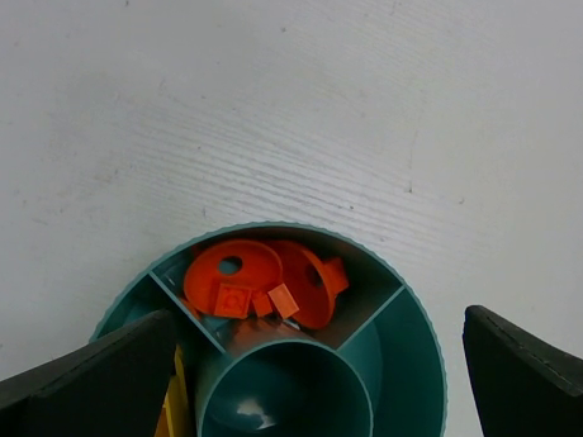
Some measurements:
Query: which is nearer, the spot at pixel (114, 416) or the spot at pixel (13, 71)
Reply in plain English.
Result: Closer: the spot at pixel (114, 416)
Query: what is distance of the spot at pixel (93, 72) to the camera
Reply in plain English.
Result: It's roughly 28.3 cm from the lens.
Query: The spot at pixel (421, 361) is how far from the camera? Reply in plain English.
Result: It's roughly 22.3 cm from the lens.
